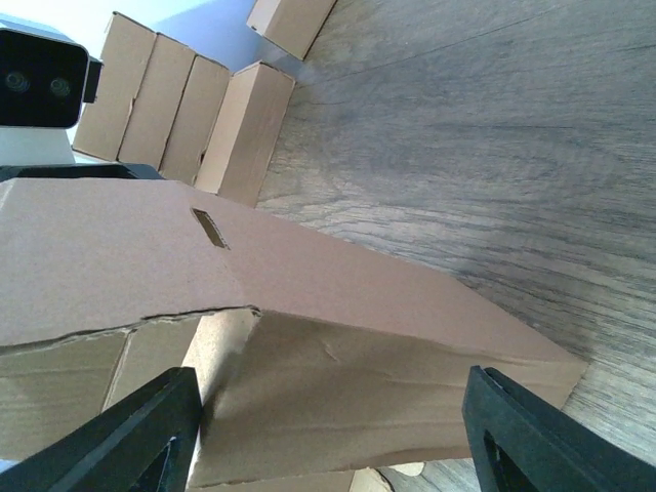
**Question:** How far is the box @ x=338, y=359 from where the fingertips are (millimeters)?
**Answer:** About 9 millimeters from the box @ x=338, y=359.

